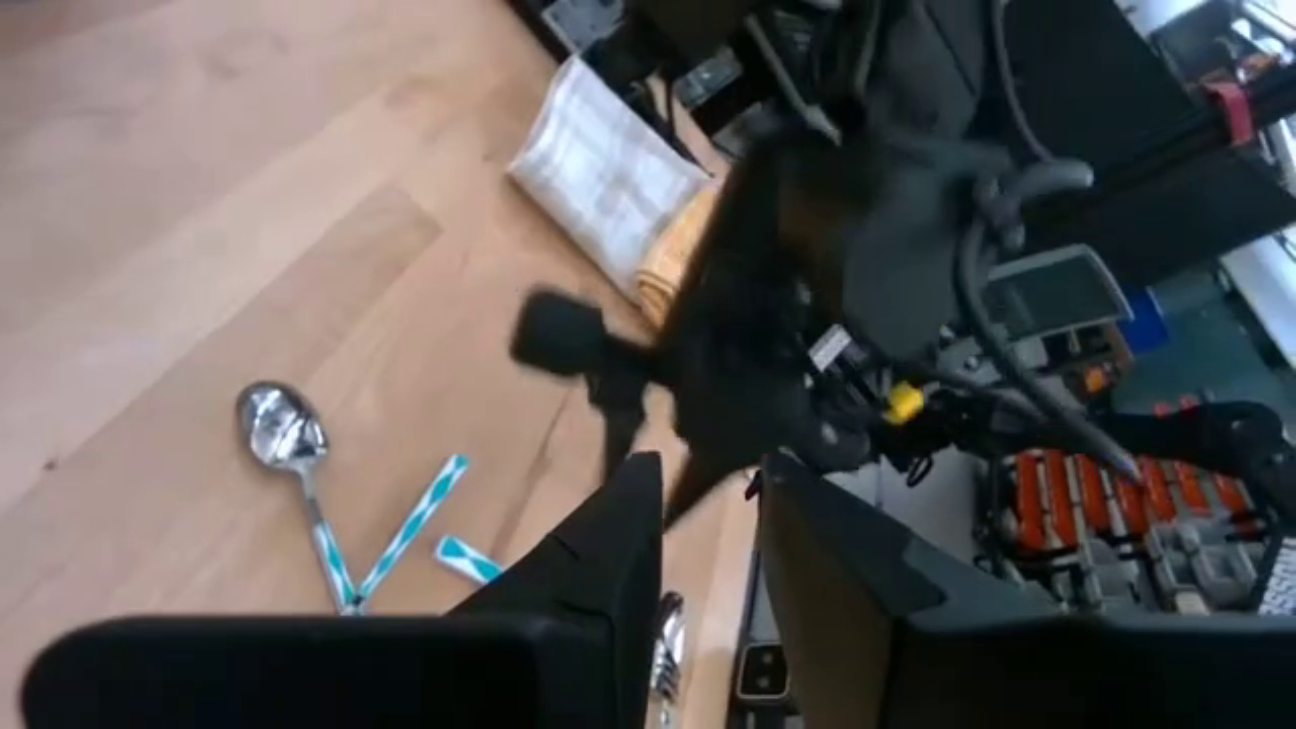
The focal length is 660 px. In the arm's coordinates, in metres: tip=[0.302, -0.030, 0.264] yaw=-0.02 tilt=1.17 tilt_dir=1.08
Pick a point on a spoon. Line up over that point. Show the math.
Spoon: pixel (284, 430)
Spot straight below the gripper: (183, 683)
Offset right in the image ≈ 0.001 m
Offset up in the image ≈ 0.116 m
Image right, in the arm's axes = (cos(yaw), sin(yaw)) = (cos(-0.02), sin(-0.02)) = (1.000, -0.020)
Image up, in the arm's axes = (-sin(yaw), cos(yaw)) = (0.020, 1.000)
Move = offset right * image right + offset up * image up = 0.001 * (1.000, -0.020) + 0.116 * (0.020, 1.000) = (0.003, 0.116) m
Target = tip + move = (0.302, -0.030) + (0.003, 0.116) = (0.305, 0.086) m
Length of the move = sqrt(0.003^2 + 0.116^2) = 0.116 m
Already lined up (within 0.02 m)? 0.116 >= 0.02, so no
